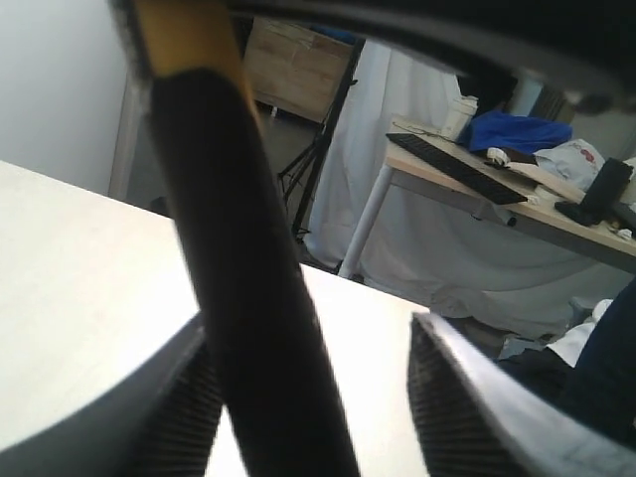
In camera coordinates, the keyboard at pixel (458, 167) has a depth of 1.34 m.
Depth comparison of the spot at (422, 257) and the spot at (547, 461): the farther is the spot at (422, 257).
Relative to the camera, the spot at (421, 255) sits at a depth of 1.99 m.
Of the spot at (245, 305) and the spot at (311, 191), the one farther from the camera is the spot at (311, 191).
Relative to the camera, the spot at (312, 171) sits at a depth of 2.06 m.
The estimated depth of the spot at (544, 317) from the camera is 2.11 m.
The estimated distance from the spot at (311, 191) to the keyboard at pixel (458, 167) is 0.85 m.
